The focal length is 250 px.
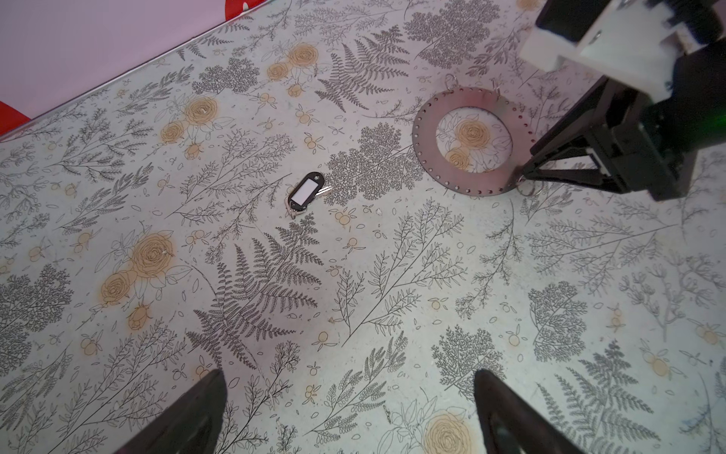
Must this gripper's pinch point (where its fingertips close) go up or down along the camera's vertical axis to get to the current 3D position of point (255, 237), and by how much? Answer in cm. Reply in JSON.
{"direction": "up", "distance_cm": 5.2}

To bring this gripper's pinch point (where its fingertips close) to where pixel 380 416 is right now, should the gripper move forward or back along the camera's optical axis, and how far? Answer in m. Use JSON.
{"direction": "forward", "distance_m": 0.116}

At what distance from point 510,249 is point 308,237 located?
0.20 m

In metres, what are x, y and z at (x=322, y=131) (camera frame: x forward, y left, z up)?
(0.299, 0.035, 0.117)

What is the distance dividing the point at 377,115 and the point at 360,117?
0.068ft

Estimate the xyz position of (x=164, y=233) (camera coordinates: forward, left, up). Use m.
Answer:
(0.262, 0.194, 0.005)

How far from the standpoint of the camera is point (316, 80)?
0.32 m

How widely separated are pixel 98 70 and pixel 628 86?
22.13 inches

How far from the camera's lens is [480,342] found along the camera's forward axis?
226 millimetres

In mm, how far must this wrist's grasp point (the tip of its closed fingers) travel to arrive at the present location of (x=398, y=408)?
148

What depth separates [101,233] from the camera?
0.26m

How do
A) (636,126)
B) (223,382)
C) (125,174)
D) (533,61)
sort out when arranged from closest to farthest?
(223,382)
(636,126)
(533,61)
(125,174)

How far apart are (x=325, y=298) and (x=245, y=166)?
0.17 metres

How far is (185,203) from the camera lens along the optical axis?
0.894 ft

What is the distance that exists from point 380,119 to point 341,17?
6.92 inches

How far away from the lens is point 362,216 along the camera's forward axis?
0.869 ft

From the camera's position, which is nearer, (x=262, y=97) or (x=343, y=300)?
(x=343, y=300)

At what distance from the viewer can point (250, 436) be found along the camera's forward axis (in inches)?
8.15

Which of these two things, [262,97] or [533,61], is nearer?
[533,61]

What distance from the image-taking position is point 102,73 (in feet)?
1.11

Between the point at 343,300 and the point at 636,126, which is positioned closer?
the point at 636,126

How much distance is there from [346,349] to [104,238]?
0.882 ft

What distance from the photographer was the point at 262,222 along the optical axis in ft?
0.87

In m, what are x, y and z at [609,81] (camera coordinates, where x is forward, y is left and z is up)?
(0.195, -0.197, 0.113)

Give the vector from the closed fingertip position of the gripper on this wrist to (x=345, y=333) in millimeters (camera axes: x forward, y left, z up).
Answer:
(136, 6, -29)

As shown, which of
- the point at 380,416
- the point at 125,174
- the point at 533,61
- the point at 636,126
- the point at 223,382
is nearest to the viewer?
the point at 223,382

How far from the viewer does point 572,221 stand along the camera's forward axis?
0.855 ft
